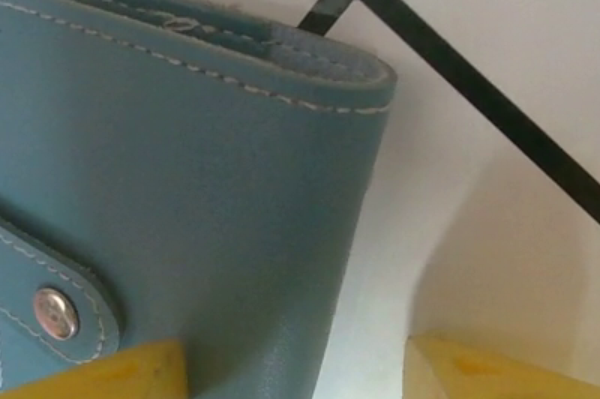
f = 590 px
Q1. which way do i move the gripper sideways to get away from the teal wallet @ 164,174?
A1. right

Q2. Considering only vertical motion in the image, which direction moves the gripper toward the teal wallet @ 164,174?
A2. up

